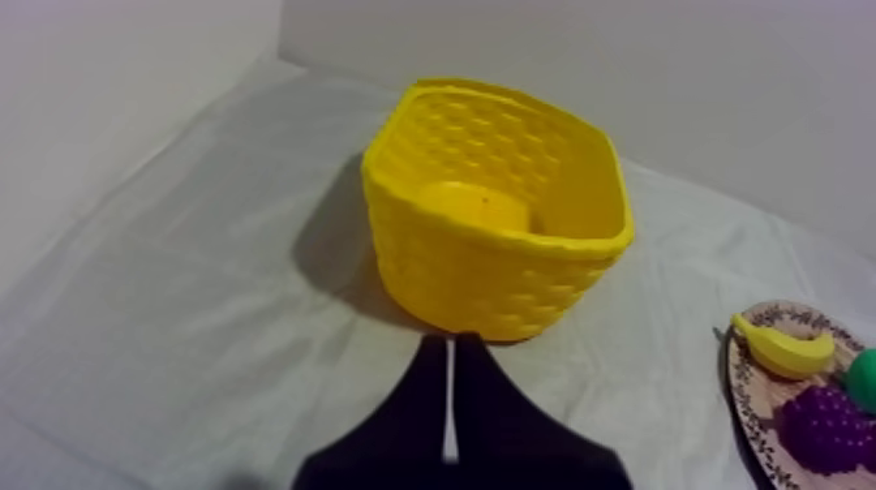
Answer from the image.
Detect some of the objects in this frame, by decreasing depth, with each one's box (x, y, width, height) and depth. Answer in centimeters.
yellow plastic basket: [362, 79, 272, 261]; 50.8 cm
yellow toy banana: [733, 314, 101, 67]; 38.2 cm
patterned plate: [726, 301, 150, 189]; 36.9 cm
purple toy grapes: [780, 386, 96, 88]; 30.5 cm

